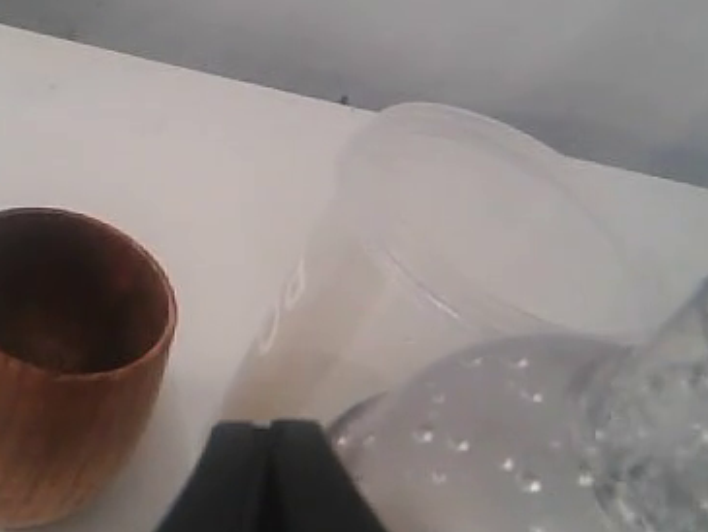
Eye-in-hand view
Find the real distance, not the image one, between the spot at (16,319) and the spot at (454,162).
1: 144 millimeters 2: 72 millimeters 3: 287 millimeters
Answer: 1
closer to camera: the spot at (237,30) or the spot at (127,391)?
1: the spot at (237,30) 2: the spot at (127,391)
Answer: 2
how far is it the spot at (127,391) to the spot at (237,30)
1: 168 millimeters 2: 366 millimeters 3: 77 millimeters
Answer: 2
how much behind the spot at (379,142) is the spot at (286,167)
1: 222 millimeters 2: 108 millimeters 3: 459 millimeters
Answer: 1
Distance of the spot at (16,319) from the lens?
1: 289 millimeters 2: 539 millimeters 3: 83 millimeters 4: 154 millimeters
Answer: 1
